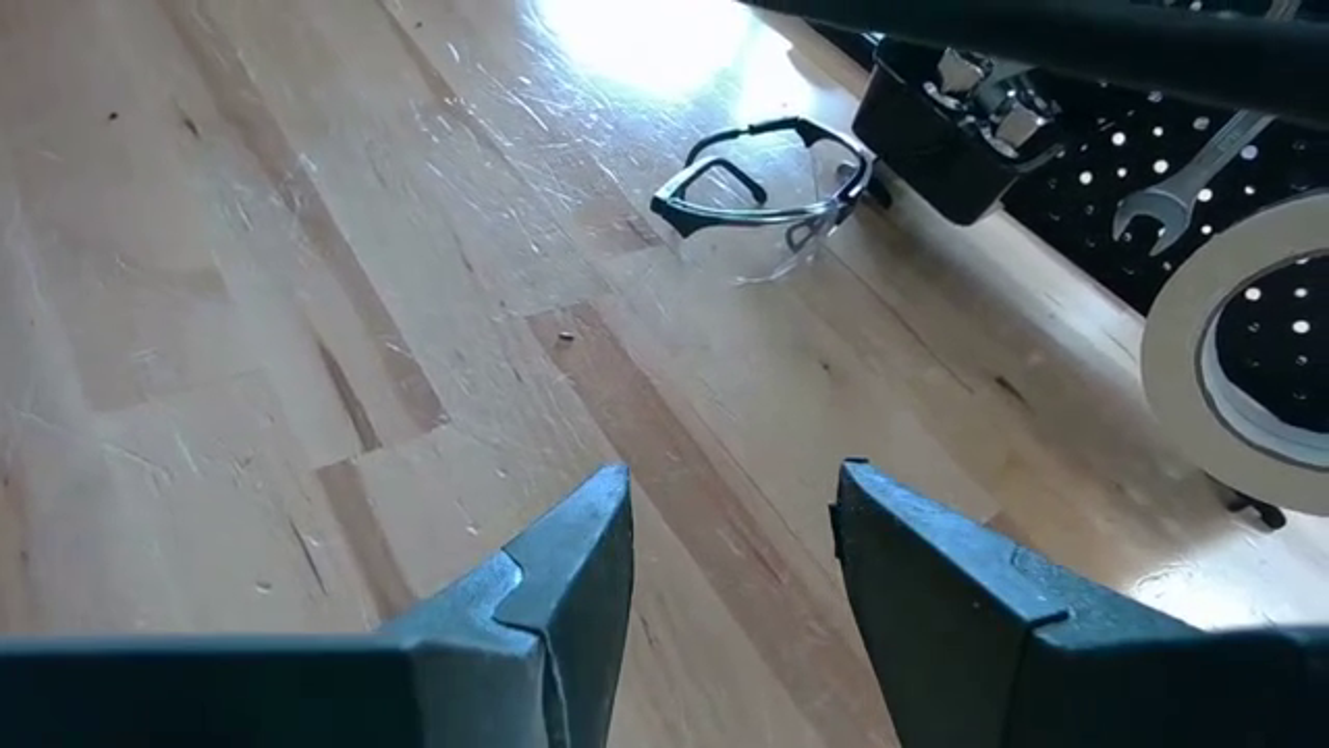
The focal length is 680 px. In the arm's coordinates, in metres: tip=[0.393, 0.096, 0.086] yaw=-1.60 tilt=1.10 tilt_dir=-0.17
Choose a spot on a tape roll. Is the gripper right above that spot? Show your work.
Tape roll: pixel (1261, 341)
Where the gripper would land: (611, 682)
Offset right in the picture: about 0.324 m
Offset up in the picture: about 0.186 m
Picture right, in the arm's axes = (cos(yaw), sin(yaw)) = (cos(-1.60), sin(-1.60)) = (-0.029, -1.000)
Picture up, in the arm's axes = (-sin(yaw), cos(yaw)) = (1.000, -0.029)
Move = offset right * picture right + offset up * picture up = 0.324 * (-0.029, -1.000) + 0.186 * (1.000, -0.029) = (0.177, -0.329) m
Goal = tip + move = (0.393, 0.096) + (0.177, -0.329) = (0.570, -0.233) m
Distance to move = sqrt(0.177^2 + (-0.329)^2) = 0.374 m
Lined up (within 0.02 m)? 0.374 >= 0.02, so no
